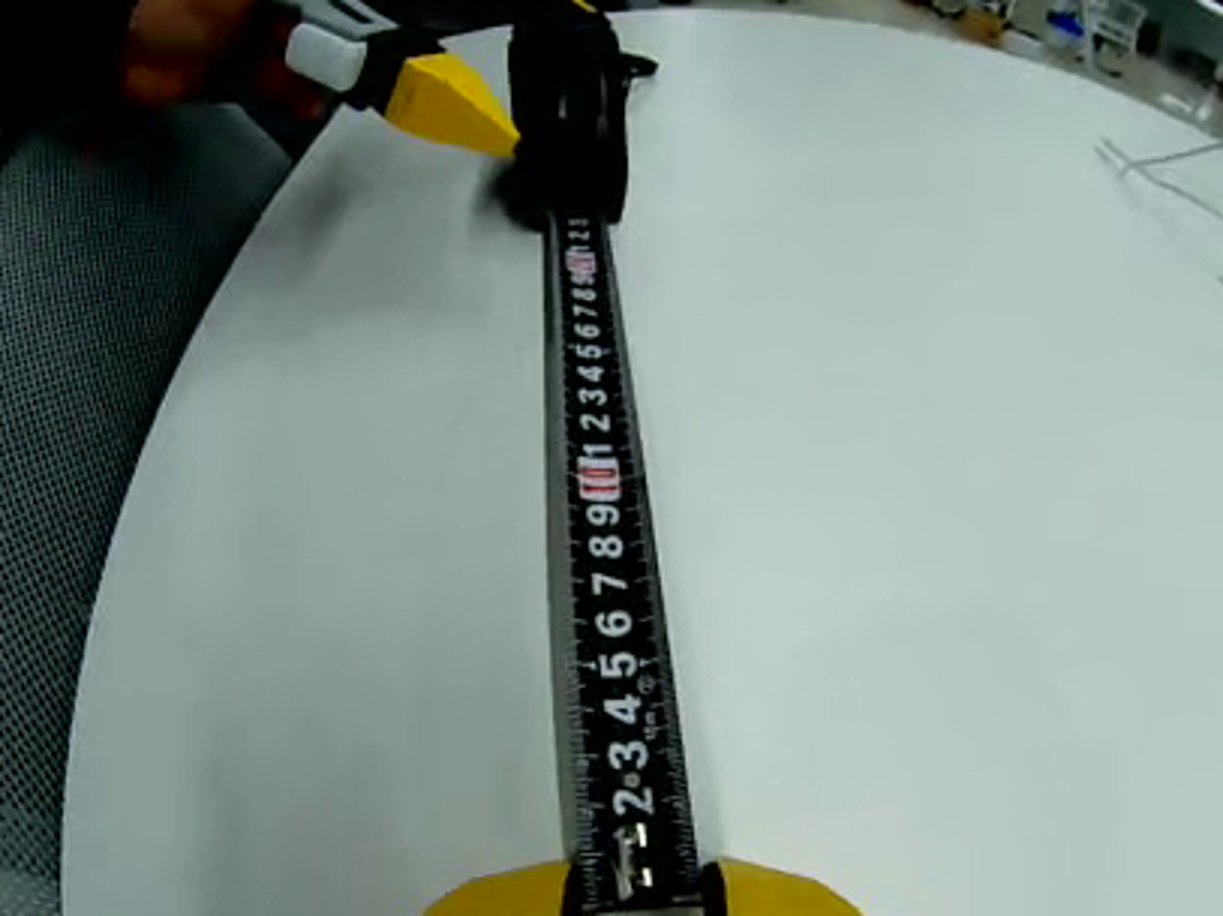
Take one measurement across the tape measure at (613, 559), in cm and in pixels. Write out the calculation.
True size ≈ 2.0 cm
Edge pixels: (561, 567), (656, 554)
Size in pixels = √((656 − 561)² + (567 − 554)²) = 96 px
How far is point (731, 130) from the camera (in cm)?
27.6
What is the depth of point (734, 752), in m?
0.138
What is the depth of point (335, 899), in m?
0.121
